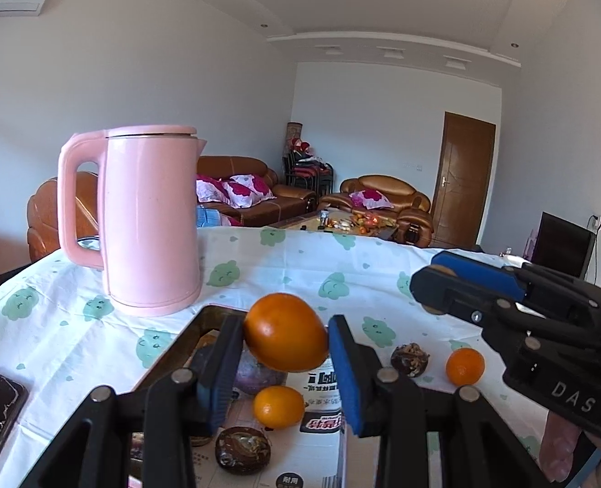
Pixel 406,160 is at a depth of 404 cm.
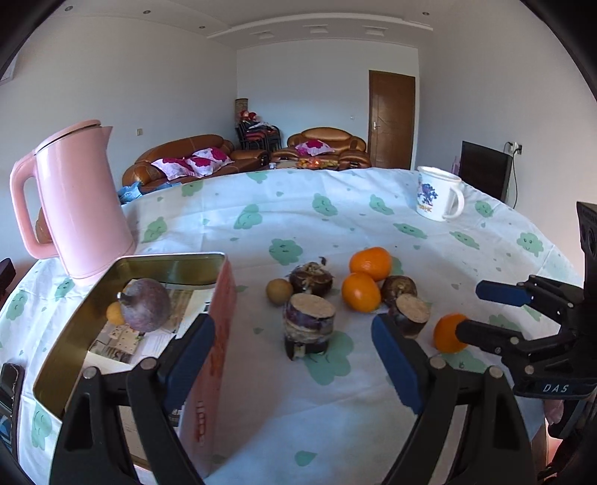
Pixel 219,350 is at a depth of 16 cm.
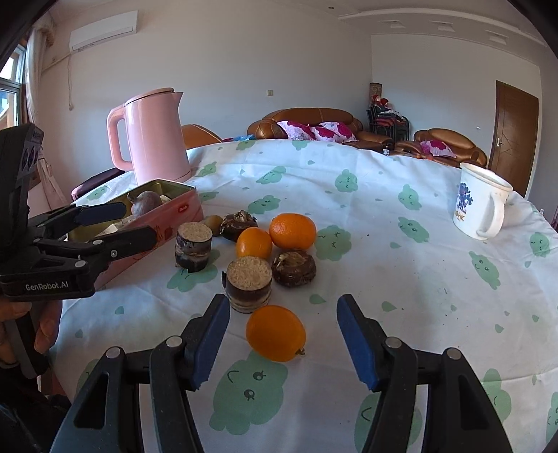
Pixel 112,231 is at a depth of 29 cm.
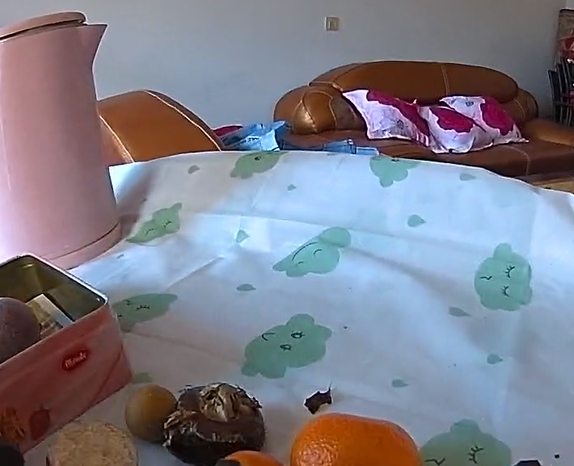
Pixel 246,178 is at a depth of 47 cm.
